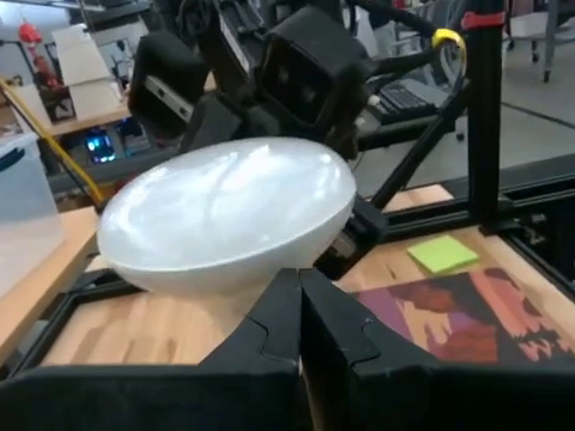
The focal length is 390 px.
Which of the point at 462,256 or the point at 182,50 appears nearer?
the point at 182,50

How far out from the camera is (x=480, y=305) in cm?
47.5

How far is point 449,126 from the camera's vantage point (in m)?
0.582

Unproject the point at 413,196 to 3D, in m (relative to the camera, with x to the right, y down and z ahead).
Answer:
(0.246, -0.036, 0.774)

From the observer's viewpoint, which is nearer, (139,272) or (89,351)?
(139,272)

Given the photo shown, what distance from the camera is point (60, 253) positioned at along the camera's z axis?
0.843 meters

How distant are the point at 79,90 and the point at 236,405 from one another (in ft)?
6.977

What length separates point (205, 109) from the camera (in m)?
0.233

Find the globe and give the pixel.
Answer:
[229,216]

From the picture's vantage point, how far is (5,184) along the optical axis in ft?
2.310

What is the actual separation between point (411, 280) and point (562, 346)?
186 mm

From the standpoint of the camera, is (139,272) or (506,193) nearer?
(139,272)

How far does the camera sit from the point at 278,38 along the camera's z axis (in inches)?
8.26

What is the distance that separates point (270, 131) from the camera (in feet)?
0.800

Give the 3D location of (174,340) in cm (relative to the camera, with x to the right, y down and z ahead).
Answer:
(-16.2, 17.9, 54.3)

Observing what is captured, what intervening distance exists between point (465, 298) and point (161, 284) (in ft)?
1.512

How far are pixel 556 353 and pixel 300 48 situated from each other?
1.302 feet

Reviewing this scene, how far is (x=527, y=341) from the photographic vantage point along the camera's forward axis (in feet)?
1.368
